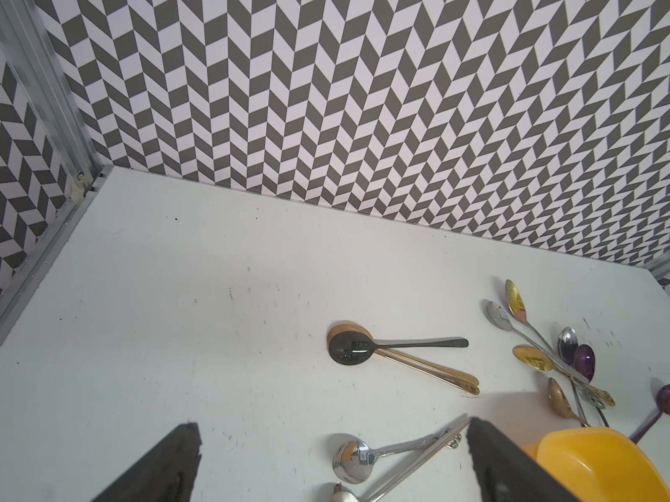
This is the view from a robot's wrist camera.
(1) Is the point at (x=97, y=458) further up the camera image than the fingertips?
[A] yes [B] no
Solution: B
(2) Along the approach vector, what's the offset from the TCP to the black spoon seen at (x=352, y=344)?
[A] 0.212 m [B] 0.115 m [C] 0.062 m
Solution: A
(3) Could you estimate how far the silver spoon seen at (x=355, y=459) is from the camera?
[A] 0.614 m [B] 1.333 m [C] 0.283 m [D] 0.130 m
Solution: C
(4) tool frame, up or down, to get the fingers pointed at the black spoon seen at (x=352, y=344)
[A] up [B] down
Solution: B
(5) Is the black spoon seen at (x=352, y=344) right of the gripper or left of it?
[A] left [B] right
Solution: B
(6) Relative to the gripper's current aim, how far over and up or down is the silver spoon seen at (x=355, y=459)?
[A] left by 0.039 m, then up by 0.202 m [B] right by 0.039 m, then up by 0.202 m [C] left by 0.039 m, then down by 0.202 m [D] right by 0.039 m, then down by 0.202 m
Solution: D
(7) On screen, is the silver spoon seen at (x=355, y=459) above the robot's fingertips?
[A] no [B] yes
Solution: A
